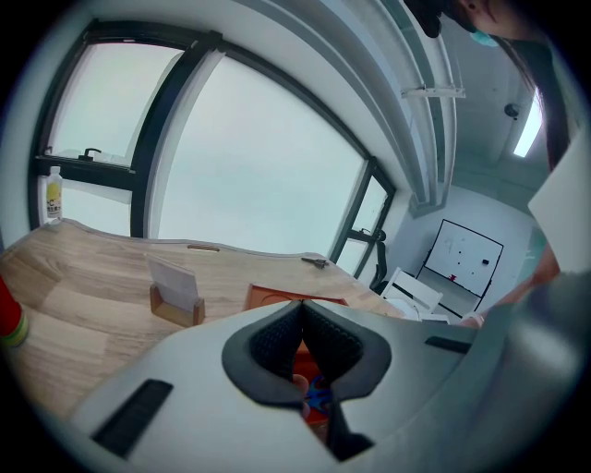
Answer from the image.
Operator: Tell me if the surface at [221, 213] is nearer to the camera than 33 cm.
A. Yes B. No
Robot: B. No
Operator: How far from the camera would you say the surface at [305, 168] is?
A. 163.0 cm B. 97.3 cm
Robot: B. 97.3 cm
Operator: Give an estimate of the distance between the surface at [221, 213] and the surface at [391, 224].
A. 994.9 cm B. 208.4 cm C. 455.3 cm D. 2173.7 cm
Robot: B. 208.4 cm
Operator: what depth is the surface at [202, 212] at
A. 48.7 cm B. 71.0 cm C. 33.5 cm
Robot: B. 71.0 cm
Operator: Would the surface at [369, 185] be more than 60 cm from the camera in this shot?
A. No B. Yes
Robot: B. Yes
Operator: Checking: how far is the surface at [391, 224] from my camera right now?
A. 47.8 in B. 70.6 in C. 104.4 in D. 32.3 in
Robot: B. 70.6 in
